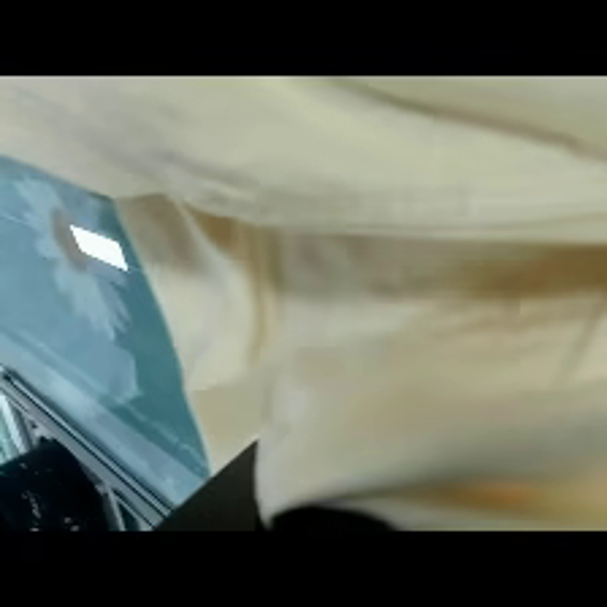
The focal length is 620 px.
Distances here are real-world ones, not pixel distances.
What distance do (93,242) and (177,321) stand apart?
0.082 meters

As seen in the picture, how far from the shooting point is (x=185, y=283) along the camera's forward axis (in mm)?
316

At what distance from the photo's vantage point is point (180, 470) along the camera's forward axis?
1.399 ft

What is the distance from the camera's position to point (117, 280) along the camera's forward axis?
1.214 ft

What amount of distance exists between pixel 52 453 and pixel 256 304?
0.419m

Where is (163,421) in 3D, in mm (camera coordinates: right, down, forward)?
(-66, 56, 411)

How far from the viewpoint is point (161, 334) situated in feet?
1.176

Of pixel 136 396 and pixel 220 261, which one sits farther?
pixel 136 396

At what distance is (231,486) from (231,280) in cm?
14.3

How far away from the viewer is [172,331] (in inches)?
13.60

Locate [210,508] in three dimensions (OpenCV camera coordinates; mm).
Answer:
(-12, 39, 142)

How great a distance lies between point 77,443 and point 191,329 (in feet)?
1.000

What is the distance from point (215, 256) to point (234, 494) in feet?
0.511

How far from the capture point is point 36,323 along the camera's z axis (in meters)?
0.519

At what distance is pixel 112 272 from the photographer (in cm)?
37.1

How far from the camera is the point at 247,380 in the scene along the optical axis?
30.8 centimetres

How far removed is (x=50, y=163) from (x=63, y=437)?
31.6 cm

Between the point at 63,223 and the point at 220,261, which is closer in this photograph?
the point at 220,261

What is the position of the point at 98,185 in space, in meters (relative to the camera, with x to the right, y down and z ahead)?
(-0.089, -0.082, 0.335)

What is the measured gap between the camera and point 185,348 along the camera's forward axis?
34.1 centimetres
